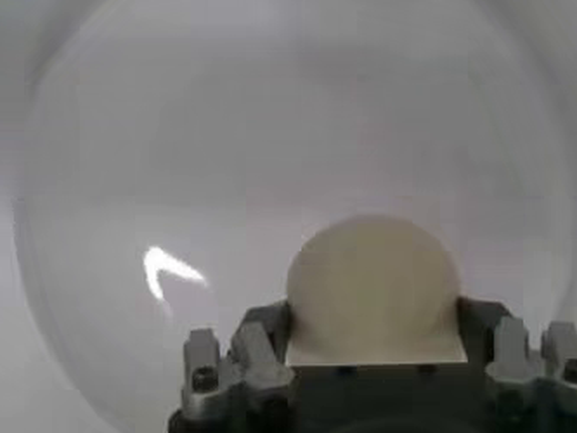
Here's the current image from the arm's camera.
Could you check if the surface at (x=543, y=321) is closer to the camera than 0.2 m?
No.
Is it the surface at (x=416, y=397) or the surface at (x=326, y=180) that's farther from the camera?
The surface at (x=326, y=180).
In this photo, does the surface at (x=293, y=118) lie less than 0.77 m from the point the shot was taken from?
Yes.
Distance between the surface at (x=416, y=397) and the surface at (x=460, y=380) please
0.016 m.
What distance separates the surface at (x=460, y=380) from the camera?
0.155 m.
